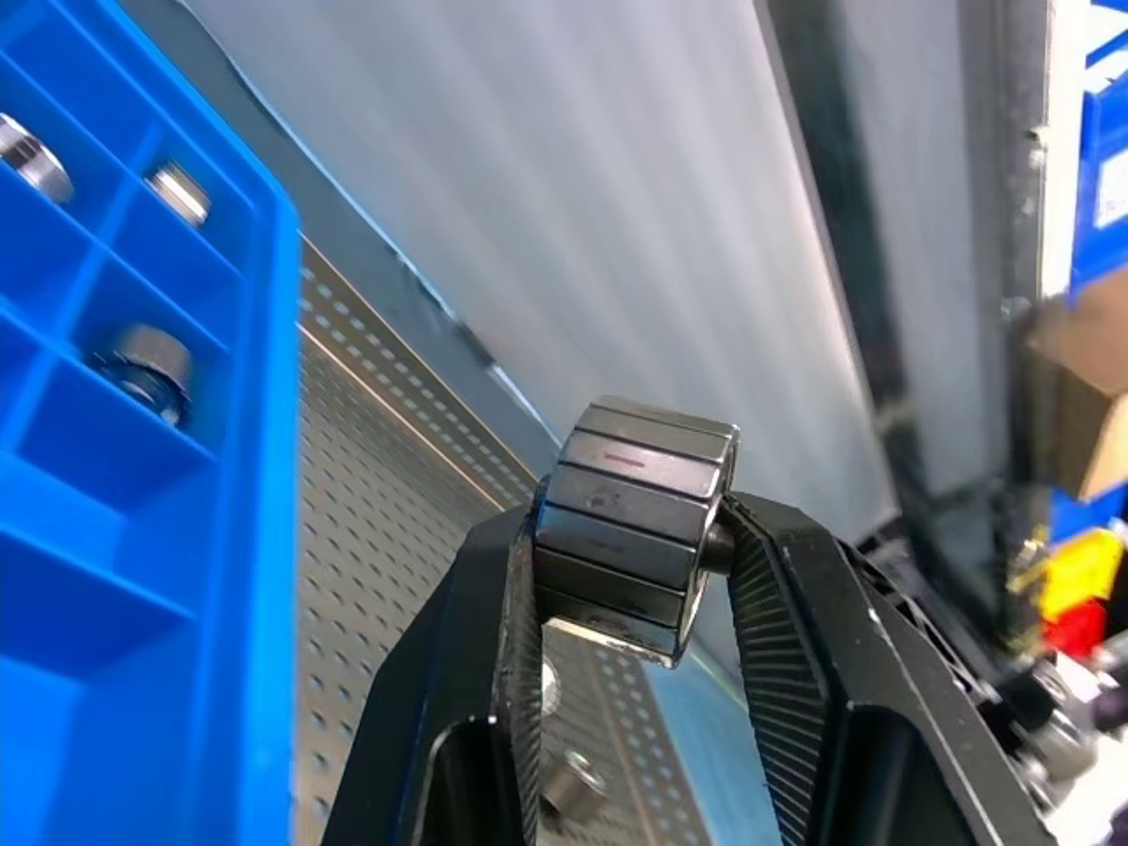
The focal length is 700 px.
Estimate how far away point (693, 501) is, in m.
0.091
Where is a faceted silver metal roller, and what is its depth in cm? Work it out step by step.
Location: (640, 480)
Opposite edges: (598, 641), (655, 408)
Size in pixels = √((655 − 598)² + (641 − 408)²) = 240 px
Physical size ≈ 3.5 cm
Distance = focal length × physical size ÷ size in pixels = 700 × 3.5 ÷ 240 = 10.2 cm
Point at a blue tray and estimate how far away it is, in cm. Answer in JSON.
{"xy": [198, 709], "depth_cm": 15.5}
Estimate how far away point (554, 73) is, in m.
0.655
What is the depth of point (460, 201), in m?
0.742
